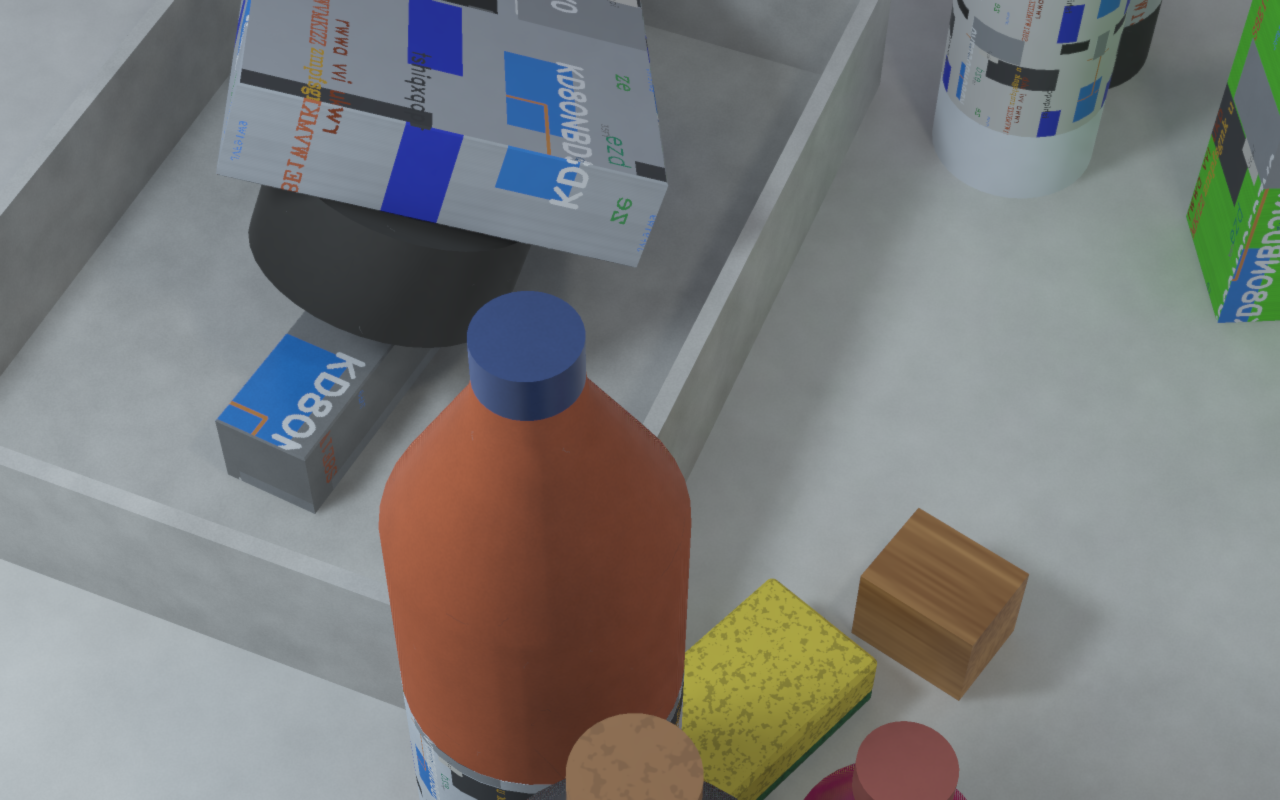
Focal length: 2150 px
As far as I can tell, the bottle located at (x=532, y=562) is 57 cm from the camera.
As far as I can tell, the block located at (x=938, y=603) is 81 cm from the camera.
As far as I can tell, the sponge located at (x=769, y=690) is 81 cm from the camera.
The breadth of the block located at (x=938, y=603) is about 6 cm.
